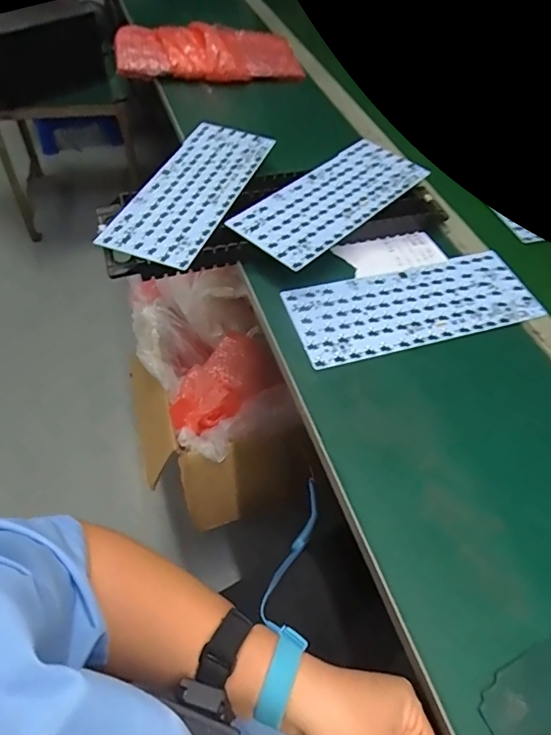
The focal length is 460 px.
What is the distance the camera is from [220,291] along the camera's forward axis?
3.095ft

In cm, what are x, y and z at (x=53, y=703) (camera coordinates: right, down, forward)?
(-8.8, 13.3, 18.4)

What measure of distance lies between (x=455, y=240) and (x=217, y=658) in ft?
1.92

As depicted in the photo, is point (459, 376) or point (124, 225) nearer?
point (459, 376)

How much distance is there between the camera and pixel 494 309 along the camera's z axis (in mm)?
576

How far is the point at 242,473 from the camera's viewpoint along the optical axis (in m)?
0.88

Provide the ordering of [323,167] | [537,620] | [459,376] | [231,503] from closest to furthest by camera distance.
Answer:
[537,620]
[459,376]
[323,167]
[231,503]

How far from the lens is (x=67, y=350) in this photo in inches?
59.67

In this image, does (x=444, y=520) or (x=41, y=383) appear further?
(x=41, y=383)

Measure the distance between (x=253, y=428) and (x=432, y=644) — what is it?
0.53 m

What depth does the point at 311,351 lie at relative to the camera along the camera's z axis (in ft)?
1.69

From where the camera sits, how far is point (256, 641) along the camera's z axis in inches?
13.45

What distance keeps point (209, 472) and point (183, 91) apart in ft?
2.43

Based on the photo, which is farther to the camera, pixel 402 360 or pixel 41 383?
pixel 41 383

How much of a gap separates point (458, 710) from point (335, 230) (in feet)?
1.65

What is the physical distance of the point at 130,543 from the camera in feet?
1.26

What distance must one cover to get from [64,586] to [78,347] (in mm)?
1328

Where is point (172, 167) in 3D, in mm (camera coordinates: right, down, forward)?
(-143, -279, 645)

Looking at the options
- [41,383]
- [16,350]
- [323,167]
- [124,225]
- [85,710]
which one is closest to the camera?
[85,710]

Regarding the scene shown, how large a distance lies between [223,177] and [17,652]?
597 mm

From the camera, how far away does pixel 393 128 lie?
1035mm

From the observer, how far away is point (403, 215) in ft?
2.15

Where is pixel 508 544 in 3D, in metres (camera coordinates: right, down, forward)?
(0.211, 0.161, 0.420)
